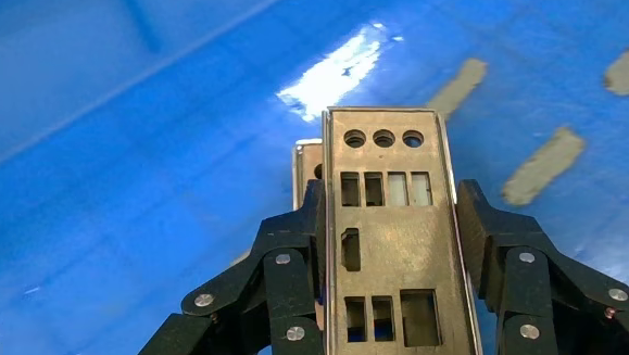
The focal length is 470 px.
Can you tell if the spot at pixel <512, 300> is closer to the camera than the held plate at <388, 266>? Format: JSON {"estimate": true}
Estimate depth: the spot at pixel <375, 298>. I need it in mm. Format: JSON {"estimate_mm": 145}
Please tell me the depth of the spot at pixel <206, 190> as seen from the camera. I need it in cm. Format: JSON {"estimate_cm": 18.9}
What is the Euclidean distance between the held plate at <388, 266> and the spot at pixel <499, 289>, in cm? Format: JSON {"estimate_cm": 3.9}
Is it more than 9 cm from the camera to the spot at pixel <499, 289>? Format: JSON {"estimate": true}
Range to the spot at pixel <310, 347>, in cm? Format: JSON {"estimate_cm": 8.8}
